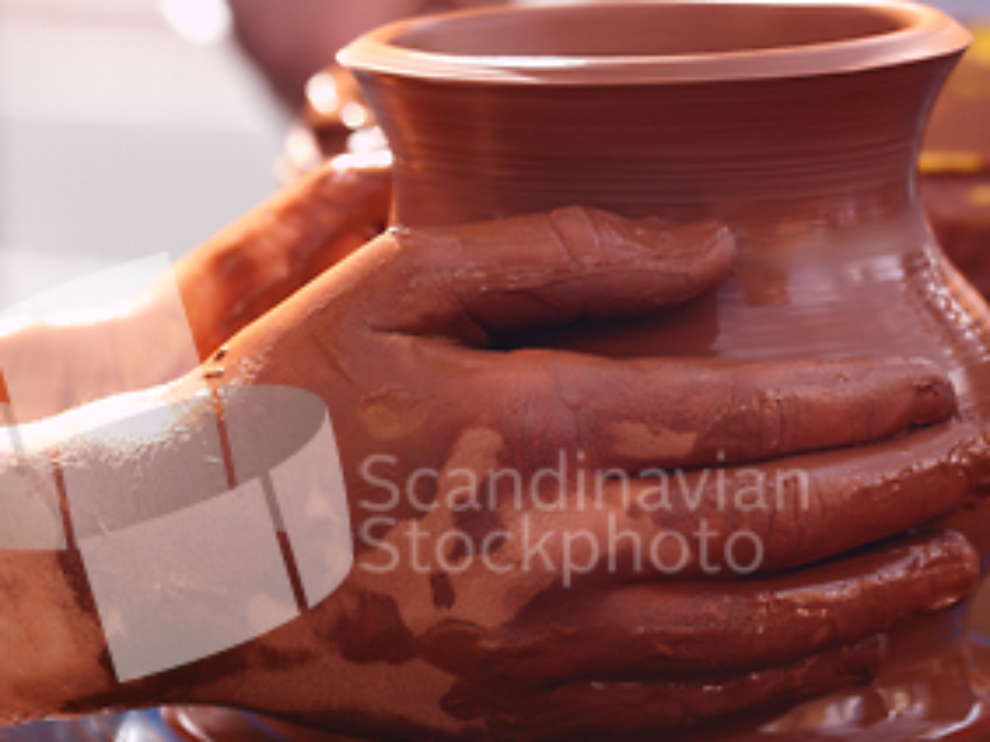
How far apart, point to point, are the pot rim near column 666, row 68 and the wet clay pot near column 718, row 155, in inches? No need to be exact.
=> 1
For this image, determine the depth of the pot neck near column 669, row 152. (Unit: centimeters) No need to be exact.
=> 54
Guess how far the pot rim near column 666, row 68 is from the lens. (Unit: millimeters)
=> 529
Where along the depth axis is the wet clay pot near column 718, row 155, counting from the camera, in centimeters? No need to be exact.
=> 54
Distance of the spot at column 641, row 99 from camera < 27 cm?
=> no
